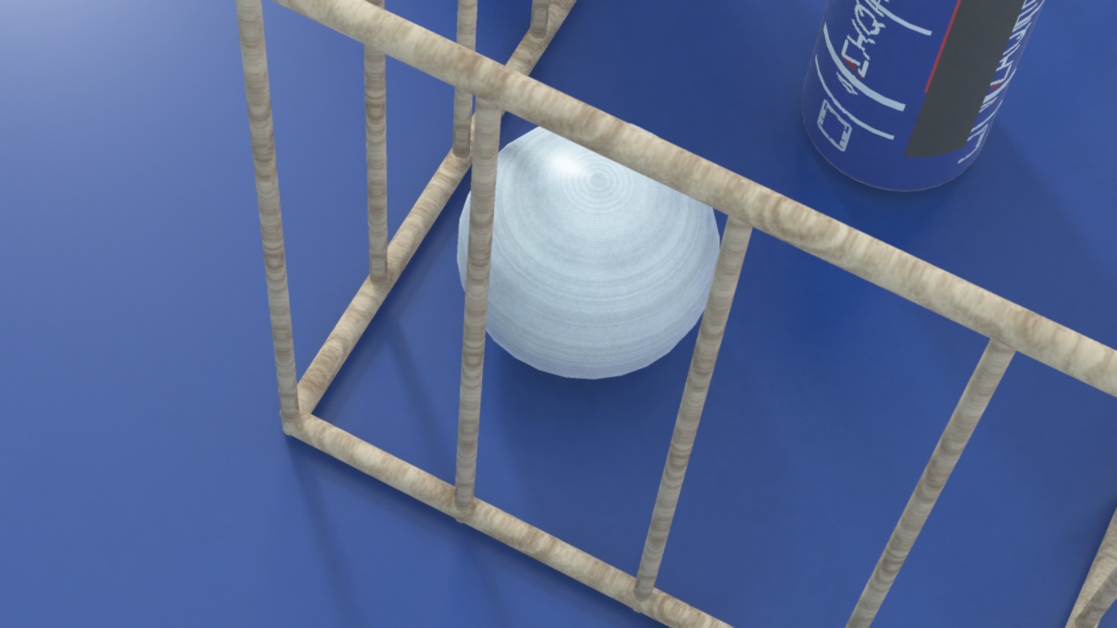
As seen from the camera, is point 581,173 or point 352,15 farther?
point 581,173

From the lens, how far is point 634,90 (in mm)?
632

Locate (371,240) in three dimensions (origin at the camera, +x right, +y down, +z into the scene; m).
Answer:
(-0.048, -0.019, 0.568)

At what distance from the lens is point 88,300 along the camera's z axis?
23.22 inches

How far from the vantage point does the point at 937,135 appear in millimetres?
592

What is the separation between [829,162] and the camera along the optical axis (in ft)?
2.033

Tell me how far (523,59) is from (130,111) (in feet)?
0.361

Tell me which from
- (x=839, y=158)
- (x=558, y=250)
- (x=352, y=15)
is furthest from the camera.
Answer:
(x=839, y=158)

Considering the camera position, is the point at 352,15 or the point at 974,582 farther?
the point at 974,582

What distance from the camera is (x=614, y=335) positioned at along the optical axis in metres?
0.544

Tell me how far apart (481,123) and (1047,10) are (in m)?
0.301

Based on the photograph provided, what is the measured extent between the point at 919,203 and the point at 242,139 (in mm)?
188

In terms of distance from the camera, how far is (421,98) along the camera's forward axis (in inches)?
24.65

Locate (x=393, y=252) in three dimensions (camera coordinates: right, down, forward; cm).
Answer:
(-4.4, -1.6, 59.3)

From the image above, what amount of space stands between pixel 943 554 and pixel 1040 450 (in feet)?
0.135

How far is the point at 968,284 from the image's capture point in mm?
378

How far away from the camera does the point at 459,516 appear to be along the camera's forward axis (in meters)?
0.561
